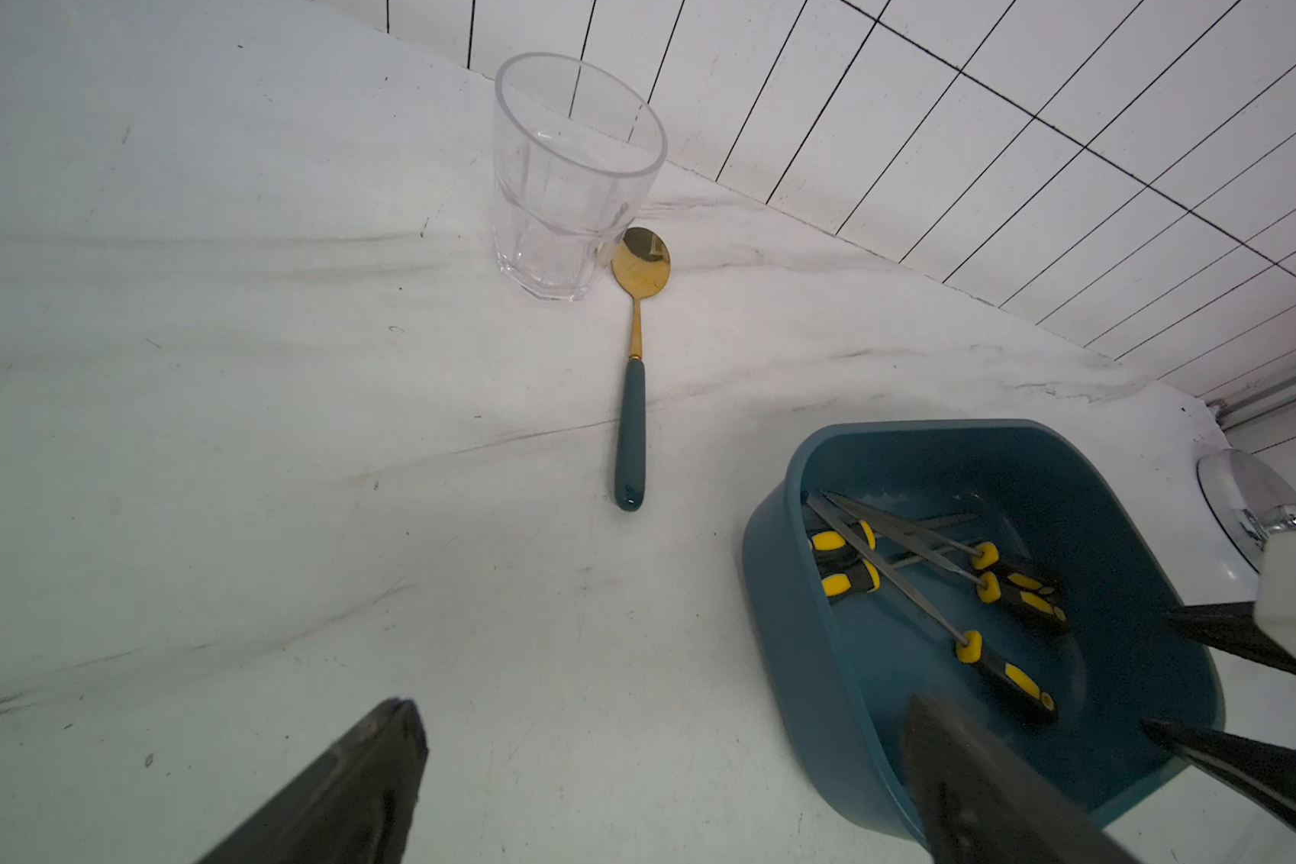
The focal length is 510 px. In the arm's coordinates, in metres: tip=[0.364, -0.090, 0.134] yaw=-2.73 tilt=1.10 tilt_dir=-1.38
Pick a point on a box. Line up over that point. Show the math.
Box: pixel (785, 638)
Where the gripper would land: (516, 753)
Error right in the image ~ 0.101 m
Error up in the image ~ 0.039 m
Image right, in the arm's axes = (cos(yaw), sin(yaw)) = (cos(-2.73), sin(-2.73)) = (-0.916, -0.400)
Image up, in the arm's axes = (-sin(yaw), cos(yaw)) = (0.400, -0.916)
Move = error right * image right + error up * image up = 0.101 * (-0.916, -0.400) + 0.039 * (0.400, -0.916) = (-0.077, -0.076) m
Goal = tip + move = (0.364, -0.090) + (-0.077, -0.076) = (0.287, -0.166) m
Length of the move = sqrt((-0.077)**2 + (-0.076)**2) = 0.108 m
Lined up before the move (within 0.02 m)? 0.108 >= 0.02, so no
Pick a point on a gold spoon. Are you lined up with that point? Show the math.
Gold spoon: pixel (630, 378)
Where the gripper would land: (516, 753)
Error right in the image ~ 0.037 m
Error up in the image ~ 0.166 m
Image right, in the arm's axes = (cos(yaw), sin(yaw)) = (cos(-2.73), sin(-2.73)) = (-0.916, -0.400)
Image up, in the arm's axes = (-sin(yaw), cos(yaw)) = (0.400, -0.916)
Move = error right * image right + error up * image up = 0.037 * (-0.916, -0.400) + 0.166 * (0.400, -0.916) = (0.033, -0.167) m
Goal = tip + move = (0.364, -0.090) + (0.033, -0.167) = (0.397, -0.257) m
Length of the move = sqrt(0.033**2 + (-0.167)**2) = 0.170 m
Lined up (within 0.02 m)? 0.170 >= 0.02, so no
